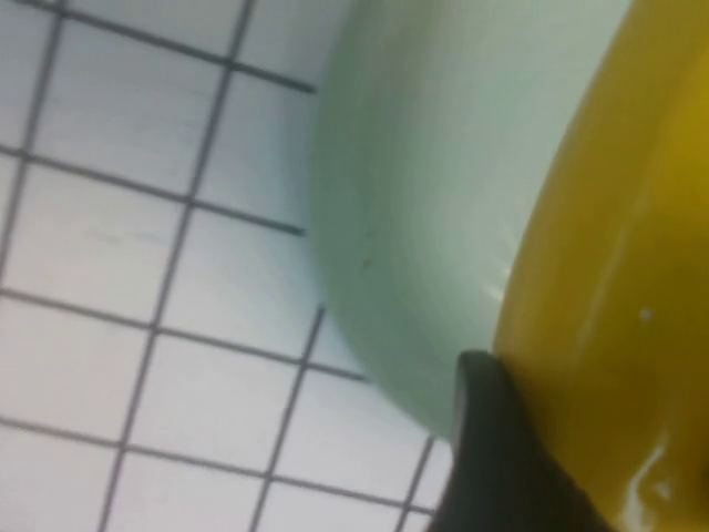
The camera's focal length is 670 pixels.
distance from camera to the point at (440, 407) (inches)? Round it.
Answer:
~9 in
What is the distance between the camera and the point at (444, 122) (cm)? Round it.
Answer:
~20 cm
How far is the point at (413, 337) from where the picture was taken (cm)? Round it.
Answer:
~22 cm
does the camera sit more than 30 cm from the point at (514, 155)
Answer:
no
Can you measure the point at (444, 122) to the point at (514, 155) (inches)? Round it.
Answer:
~1 in
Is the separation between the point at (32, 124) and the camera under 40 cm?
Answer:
yes
